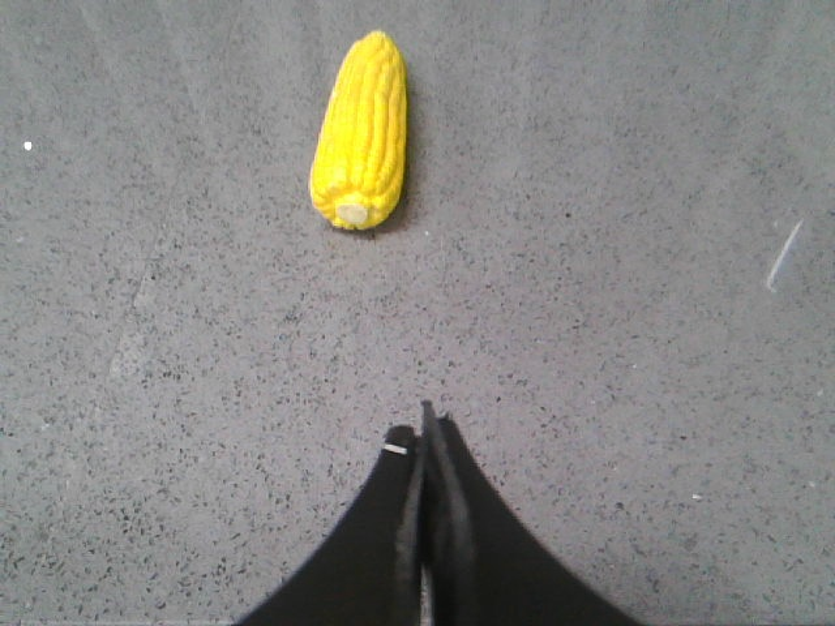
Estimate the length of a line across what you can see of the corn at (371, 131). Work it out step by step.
Real size ~ 4.8 cm
Opposite edges: (322, 123), (405, 137)
Size in the image = sqrt((405 - 322)**2 + (137 - 123)**2) = 84 px
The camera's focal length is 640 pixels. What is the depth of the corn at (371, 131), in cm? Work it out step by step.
Depth = focal length * real size / size in the image = 640 * 4.8 / 84 = 36.6 cm
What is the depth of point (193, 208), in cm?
38.6
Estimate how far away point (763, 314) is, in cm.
32.7
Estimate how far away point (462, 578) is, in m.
0.069
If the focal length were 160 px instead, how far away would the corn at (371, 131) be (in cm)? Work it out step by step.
Depth = focal length * real size / size in the image = 160 * 4.8 / 84 = 9.1 cm
